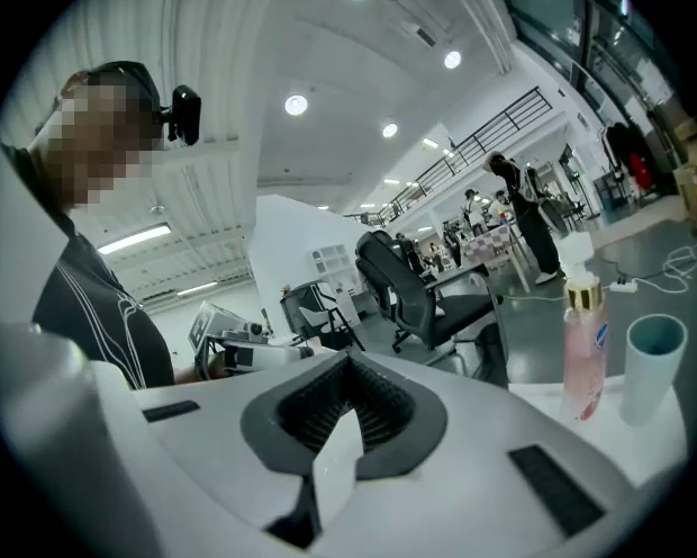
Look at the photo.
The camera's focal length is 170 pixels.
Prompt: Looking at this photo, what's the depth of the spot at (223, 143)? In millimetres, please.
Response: 1271 mm.

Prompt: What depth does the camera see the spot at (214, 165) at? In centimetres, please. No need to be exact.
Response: 150 cm.

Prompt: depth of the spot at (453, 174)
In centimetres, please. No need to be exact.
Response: 465 cm.

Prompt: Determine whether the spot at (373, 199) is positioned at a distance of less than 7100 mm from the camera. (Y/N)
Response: N.

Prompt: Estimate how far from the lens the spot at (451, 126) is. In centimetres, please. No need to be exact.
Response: 405 cm.

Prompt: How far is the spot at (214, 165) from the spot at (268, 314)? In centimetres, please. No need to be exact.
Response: 230 cm.

